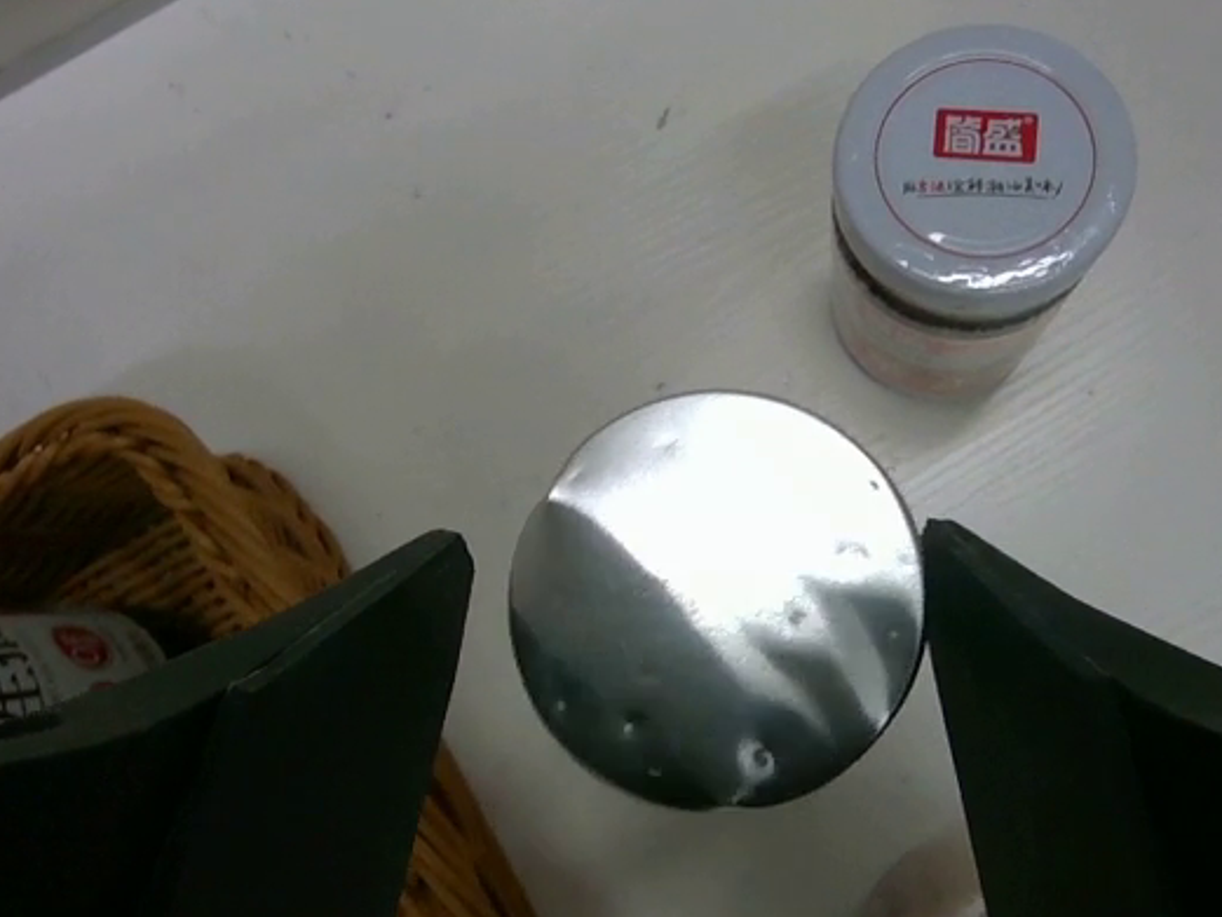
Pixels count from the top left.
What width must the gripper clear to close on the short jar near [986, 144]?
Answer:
About 0.058 m
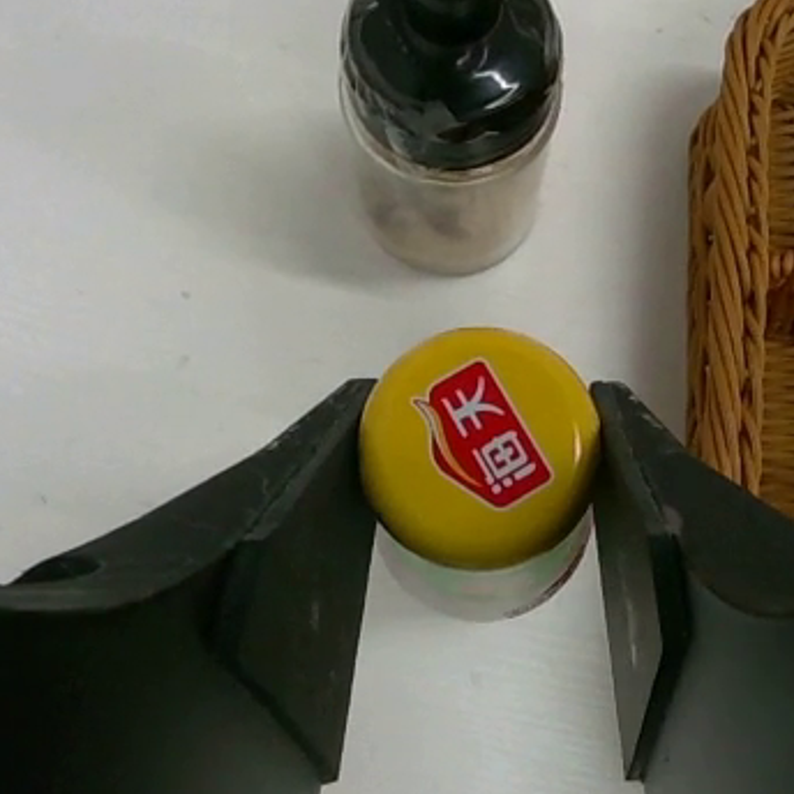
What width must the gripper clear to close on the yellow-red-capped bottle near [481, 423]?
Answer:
About 0.030 m
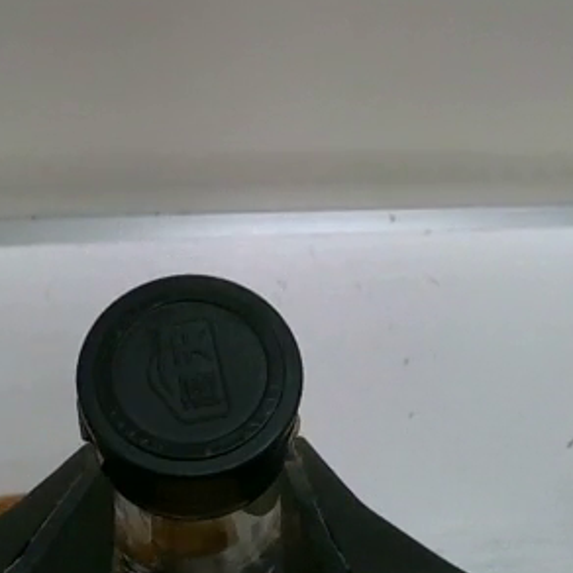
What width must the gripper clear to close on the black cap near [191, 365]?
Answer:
About 0.034 m
